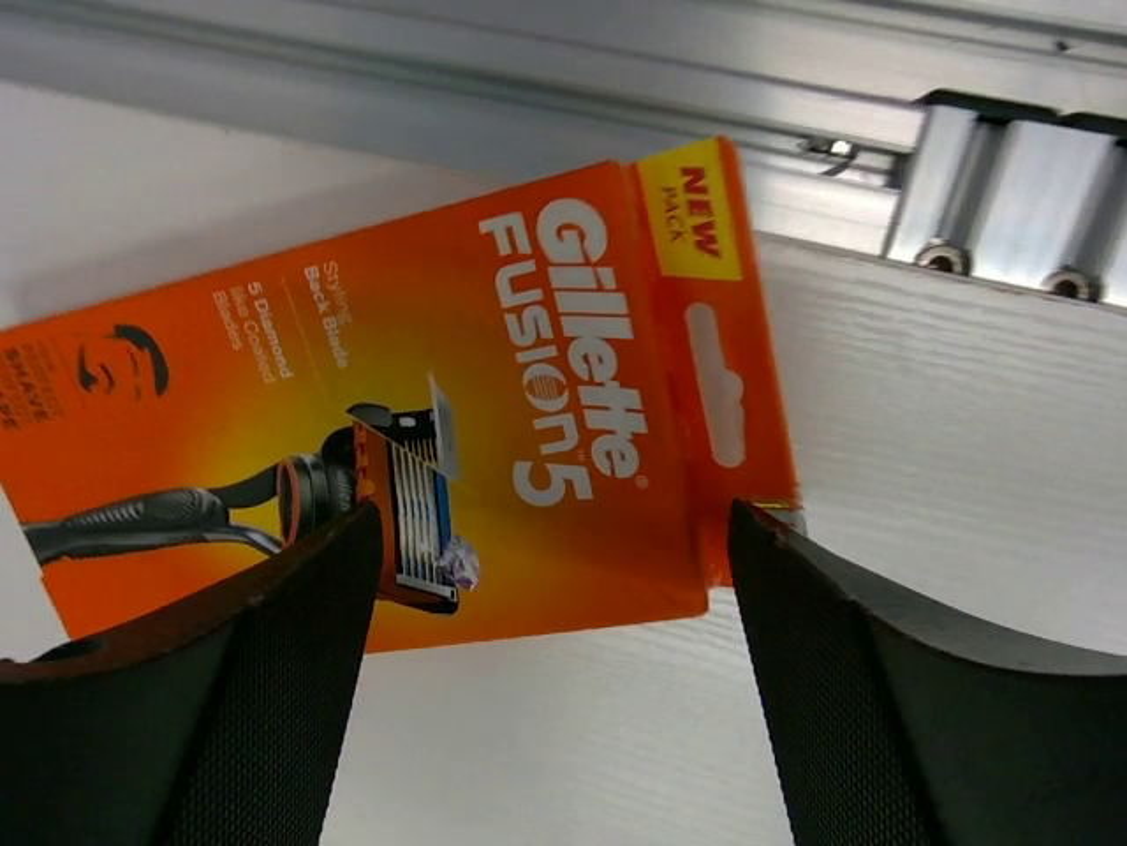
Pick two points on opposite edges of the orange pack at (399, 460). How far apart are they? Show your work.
Actual span ~ 9.7 cm
Endpoints: (349, 235), (441, 644)
Span in pixels = sqrt((441 - 349)**2 + (644 - 235)**2) = 419 px
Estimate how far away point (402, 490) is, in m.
0.158
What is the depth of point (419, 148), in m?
0.161
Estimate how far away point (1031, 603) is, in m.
0.165
